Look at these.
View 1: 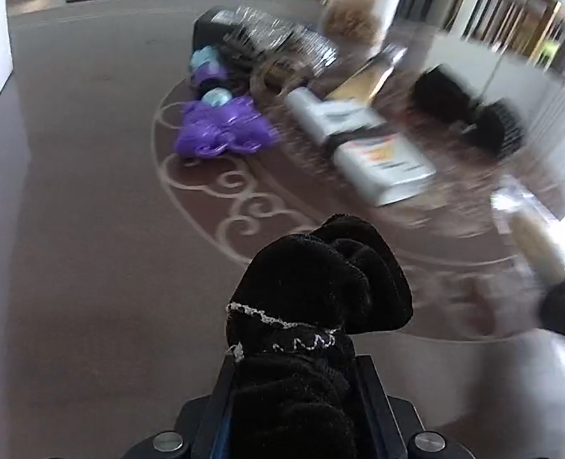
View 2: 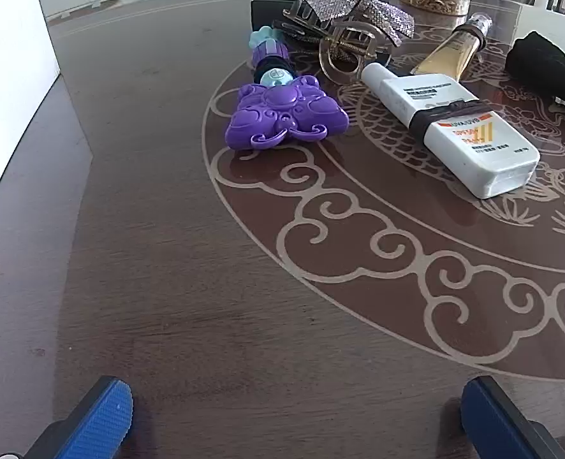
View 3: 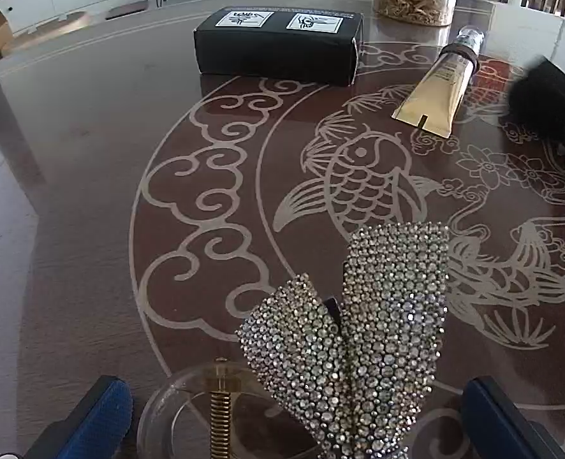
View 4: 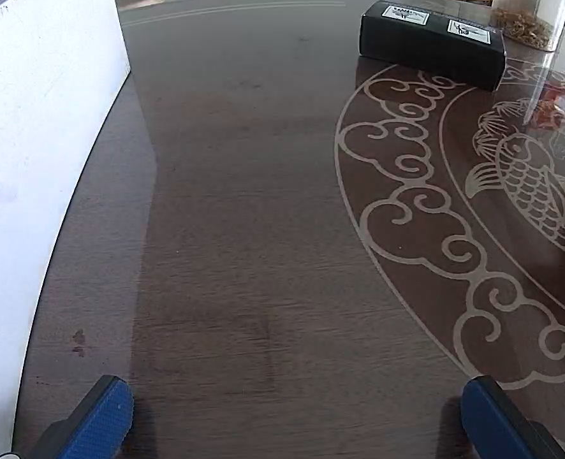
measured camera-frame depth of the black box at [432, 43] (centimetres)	23.1
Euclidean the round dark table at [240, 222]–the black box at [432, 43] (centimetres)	18.6
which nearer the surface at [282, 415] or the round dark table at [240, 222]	surface at [282, 415]
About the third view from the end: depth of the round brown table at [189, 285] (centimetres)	13.8
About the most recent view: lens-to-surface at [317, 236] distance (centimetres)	15.1
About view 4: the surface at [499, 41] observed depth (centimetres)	22.3
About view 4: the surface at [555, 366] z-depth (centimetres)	10.9
